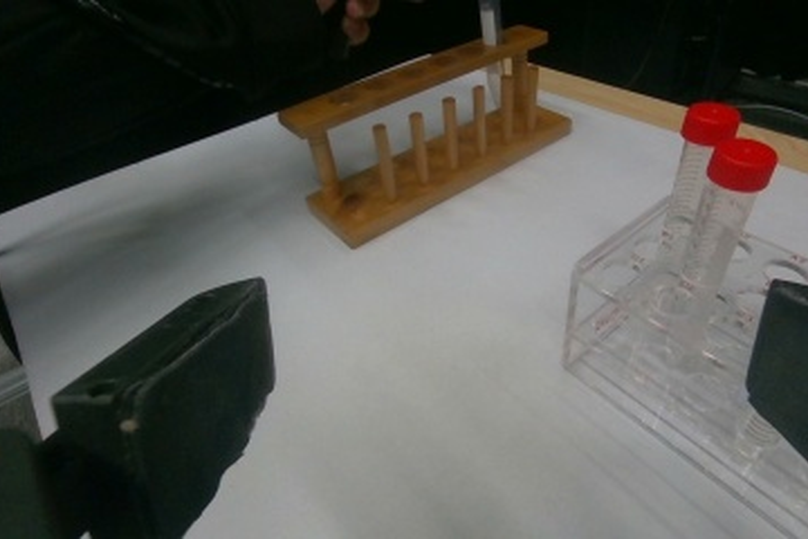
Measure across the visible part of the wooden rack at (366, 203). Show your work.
Real size ≈ 19.2 cm
Opposite edges: (320, 177), (536, 99)
Apparent size = √((536 - 320)² + (177 - 99)²) = 230 px
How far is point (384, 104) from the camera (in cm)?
34.6
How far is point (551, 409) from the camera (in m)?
0.244
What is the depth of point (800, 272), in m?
0.206
